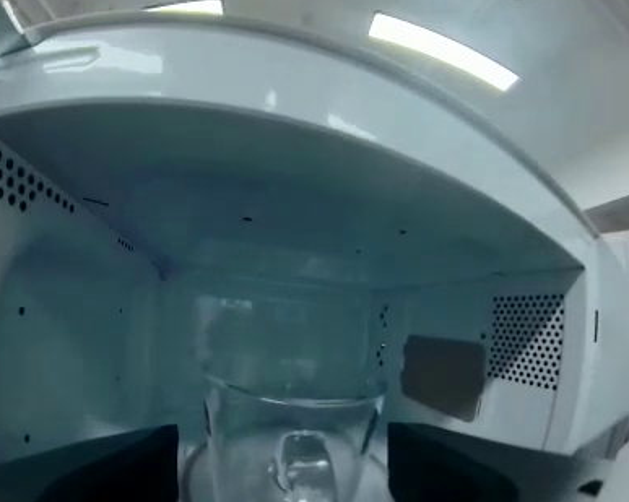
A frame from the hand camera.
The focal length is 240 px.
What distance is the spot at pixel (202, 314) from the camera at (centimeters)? 27.4 centimeters.
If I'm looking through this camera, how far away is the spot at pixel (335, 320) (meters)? 0.333 meters.
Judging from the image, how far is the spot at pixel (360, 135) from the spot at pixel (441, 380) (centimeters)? 23.7 centimeters.
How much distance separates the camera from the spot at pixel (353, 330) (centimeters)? 34.0 centimeters.
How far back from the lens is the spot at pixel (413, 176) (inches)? 3.1 inches.
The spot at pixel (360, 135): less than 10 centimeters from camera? Yes.
